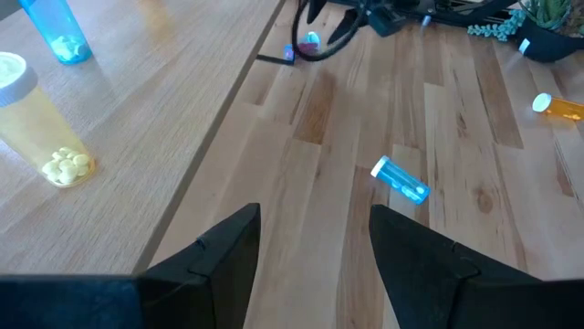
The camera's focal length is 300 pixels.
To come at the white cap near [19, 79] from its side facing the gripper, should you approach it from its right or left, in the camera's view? right
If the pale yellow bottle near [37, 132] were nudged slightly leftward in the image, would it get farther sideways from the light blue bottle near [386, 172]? yes
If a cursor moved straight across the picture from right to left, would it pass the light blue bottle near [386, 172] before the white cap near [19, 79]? yes
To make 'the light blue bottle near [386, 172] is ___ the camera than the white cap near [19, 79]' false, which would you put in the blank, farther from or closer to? closer to
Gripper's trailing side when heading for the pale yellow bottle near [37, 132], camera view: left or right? right
